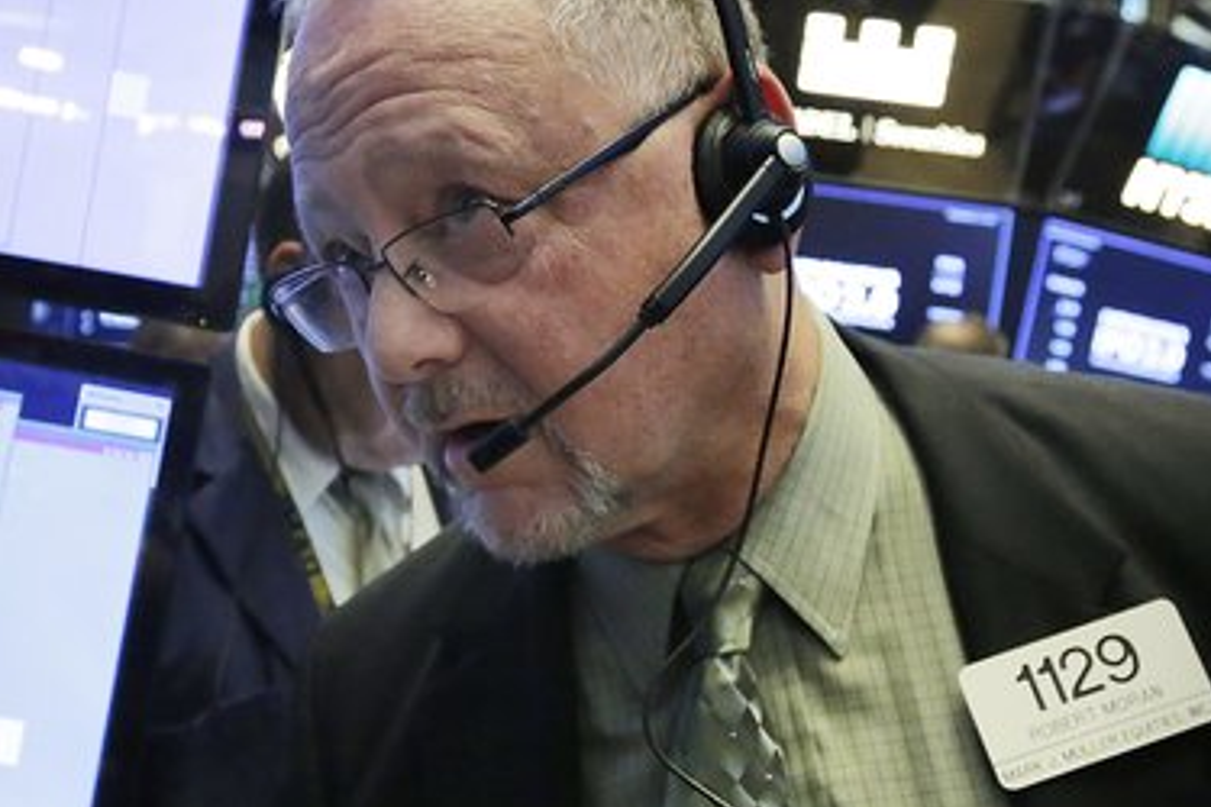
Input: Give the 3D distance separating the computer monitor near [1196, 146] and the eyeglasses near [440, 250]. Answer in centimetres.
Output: Estimated: 305.1 centimetres.
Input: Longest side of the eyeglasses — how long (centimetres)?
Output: It comes to about 17.0 centimetres.
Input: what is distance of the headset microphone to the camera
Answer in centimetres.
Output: About 68.1 centimetres.
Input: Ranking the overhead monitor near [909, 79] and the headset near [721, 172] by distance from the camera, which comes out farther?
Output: I'd go with the overhead monitor.
